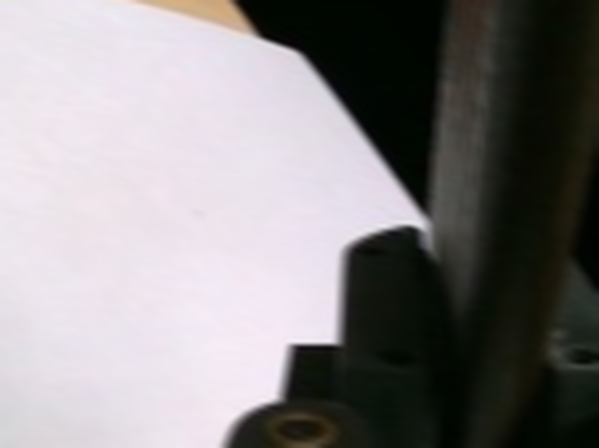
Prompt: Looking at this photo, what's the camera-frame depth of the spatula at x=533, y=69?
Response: 6.6 cm from the camera.

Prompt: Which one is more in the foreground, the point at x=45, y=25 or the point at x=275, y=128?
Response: I'd say the point at x=45, y=25.

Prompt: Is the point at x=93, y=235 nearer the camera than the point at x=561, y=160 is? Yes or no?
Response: No.

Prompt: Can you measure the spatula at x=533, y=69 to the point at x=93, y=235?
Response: About 32.0 cm apart.

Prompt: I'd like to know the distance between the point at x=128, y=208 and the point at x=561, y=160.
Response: approx 34.3 cm

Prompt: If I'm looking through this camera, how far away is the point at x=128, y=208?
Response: The depth is 39.8 cm.

